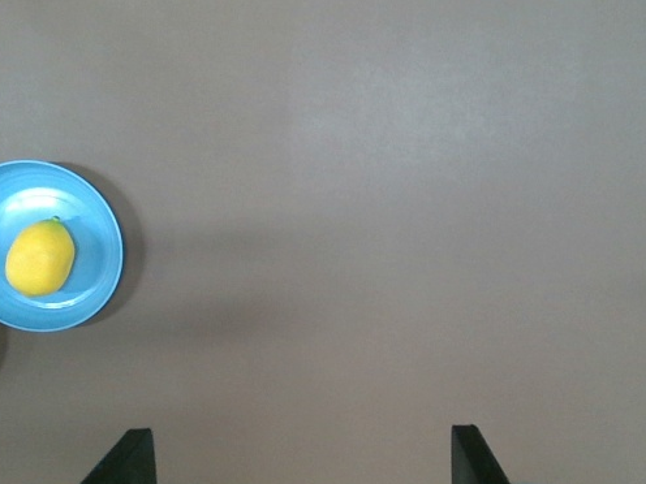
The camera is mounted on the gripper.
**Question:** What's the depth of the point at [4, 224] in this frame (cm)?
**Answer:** 59.7 cm

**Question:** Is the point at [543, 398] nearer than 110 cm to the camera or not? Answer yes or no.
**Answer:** yes

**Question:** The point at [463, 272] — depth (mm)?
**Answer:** 610 mm

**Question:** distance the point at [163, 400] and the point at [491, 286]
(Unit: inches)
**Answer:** 17.1 in

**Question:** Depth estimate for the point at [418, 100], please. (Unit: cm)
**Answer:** 57.9 cm

